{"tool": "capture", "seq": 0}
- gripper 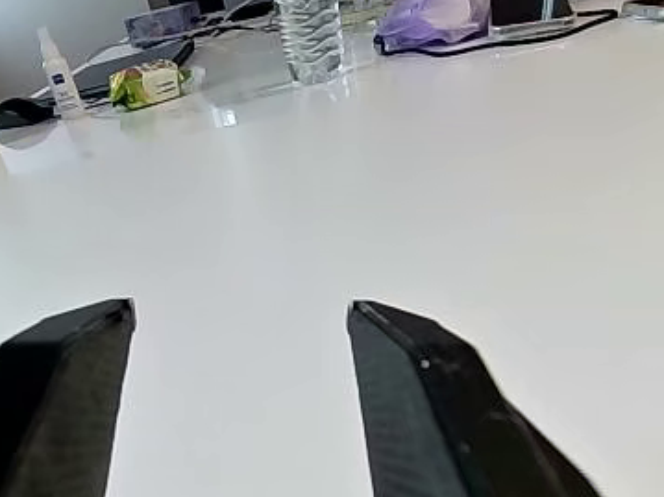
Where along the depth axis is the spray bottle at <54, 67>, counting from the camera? 71.3 cm.
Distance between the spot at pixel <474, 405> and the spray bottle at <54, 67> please 79.3 cm.
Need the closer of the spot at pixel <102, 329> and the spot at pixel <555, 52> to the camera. The spot at pixel <102, 329>.
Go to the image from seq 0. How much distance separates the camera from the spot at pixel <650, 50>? 47.2 cm.
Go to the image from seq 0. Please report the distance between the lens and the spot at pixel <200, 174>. 43.5 cm.
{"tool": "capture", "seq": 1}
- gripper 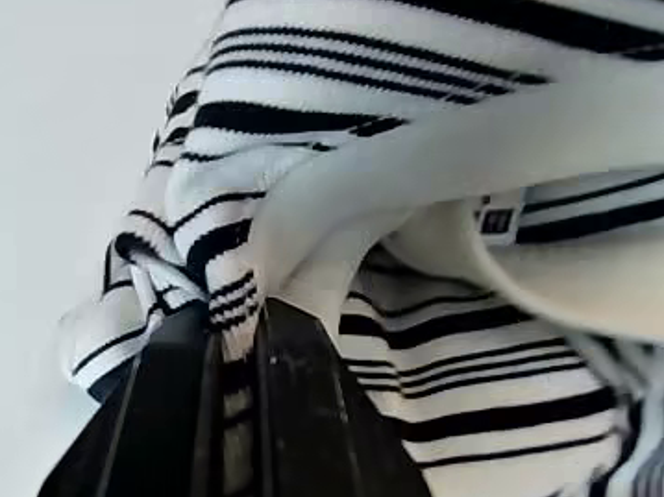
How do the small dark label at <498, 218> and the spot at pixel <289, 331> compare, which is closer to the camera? The spot at pixel <289, 331>.
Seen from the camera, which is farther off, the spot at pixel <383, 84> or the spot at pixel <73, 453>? The spot at pixel <383, 84>.
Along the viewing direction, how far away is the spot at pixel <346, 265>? 10.6 cm.
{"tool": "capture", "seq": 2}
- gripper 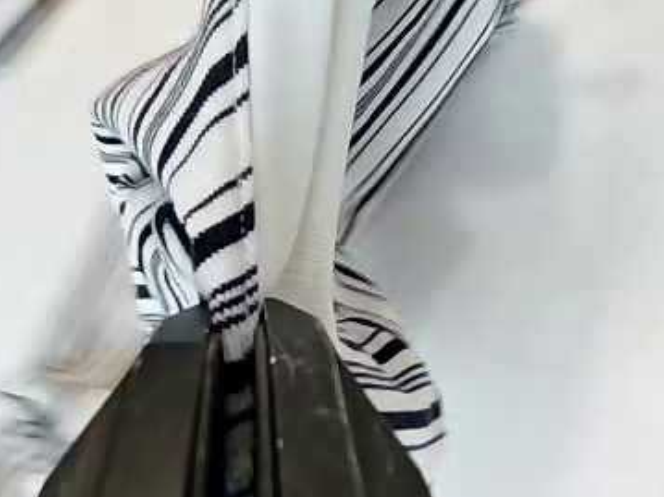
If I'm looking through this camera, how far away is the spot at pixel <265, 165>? 9.0 cm.
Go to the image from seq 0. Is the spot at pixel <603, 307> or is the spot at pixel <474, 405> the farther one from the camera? The spot at pixel <603, 307>.
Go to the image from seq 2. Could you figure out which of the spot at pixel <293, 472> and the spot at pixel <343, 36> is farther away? The spot at pixel <343, 36>.
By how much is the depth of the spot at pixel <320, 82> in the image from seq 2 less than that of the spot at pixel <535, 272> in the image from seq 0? 14.5 cm.
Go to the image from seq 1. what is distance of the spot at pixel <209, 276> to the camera 8.3 cm.
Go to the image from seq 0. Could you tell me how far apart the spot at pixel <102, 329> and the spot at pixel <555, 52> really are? 53.4 cm.
